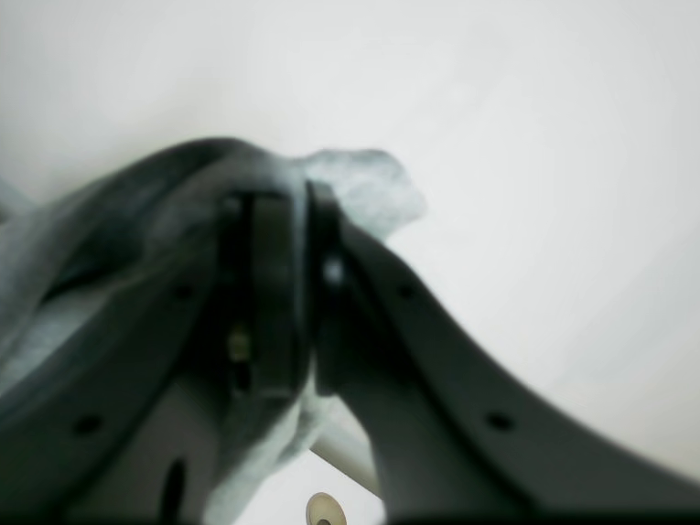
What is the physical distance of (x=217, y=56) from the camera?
19.67 inches

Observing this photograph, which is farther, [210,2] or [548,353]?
[548,353]

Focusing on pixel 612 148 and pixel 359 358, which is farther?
pixel 612 148

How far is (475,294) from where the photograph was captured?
0.619 meters

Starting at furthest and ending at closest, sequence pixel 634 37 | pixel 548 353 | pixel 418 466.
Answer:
pixel 548 353 → pixel 634 37 → pixel 418 466

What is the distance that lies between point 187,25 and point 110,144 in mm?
173

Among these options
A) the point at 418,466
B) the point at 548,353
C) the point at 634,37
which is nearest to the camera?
the point at 418,466

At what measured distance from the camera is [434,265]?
602mm

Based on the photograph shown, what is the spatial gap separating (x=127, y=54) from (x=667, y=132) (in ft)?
1.773

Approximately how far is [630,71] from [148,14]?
46.2cm

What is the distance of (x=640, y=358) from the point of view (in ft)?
2.090

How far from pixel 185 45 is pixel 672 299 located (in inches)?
23.24

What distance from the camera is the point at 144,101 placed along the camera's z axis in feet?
1.740

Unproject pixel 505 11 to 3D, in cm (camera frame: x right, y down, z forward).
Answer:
(13.6, -22.3, 45.4)

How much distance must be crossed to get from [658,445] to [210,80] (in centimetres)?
73.0

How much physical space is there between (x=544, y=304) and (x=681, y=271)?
136mm

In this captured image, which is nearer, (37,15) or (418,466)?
(418,466)

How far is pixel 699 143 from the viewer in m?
0.497

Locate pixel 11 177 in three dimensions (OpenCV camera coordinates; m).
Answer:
(-0.432, -0.108, 0.591)

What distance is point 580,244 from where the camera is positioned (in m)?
0.566

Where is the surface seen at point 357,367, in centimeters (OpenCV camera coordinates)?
(0.1, 1.9, 9.2)

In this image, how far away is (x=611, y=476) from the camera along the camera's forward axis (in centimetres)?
5.5

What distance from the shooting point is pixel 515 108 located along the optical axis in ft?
1.632
